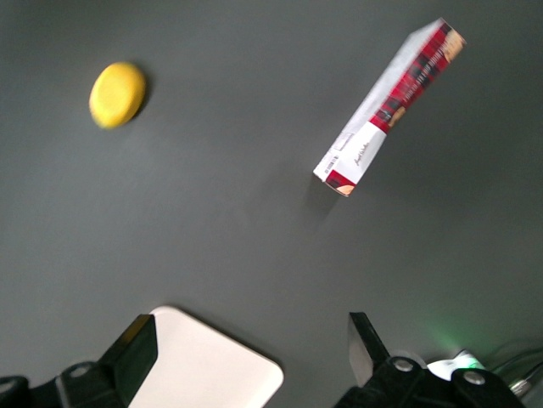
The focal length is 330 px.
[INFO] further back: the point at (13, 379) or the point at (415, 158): The point at (415, 158)
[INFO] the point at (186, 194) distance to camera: 48 centimeters
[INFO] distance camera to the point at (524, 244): 55 centimeters
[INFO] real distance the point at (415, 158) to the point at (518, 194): 20 centimeters
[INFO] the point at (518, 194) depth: 53 centimeters
